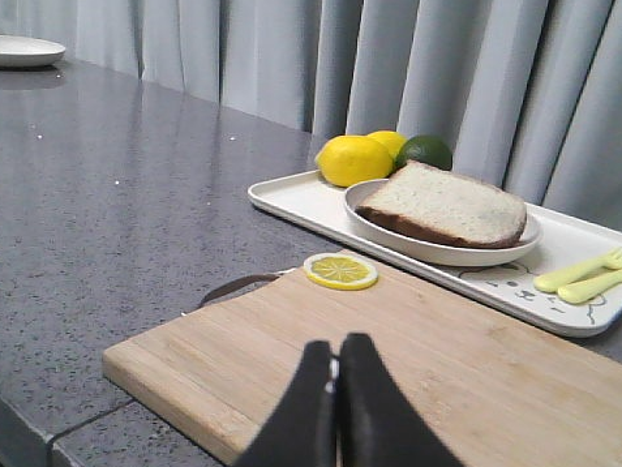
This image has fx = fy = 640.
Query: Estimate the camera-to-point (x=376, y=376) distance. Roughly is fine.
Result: 10 centimetres
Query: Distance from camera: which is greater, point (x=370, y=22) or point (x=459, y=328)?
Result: point (x=370, y=22)
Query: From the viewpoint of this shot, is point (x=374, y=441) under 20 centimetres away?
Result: yes
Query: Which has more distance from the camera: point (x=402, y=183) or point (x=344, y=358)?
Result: point (x=402, y=183)
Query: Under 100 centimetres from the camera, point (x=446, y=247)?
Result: yes
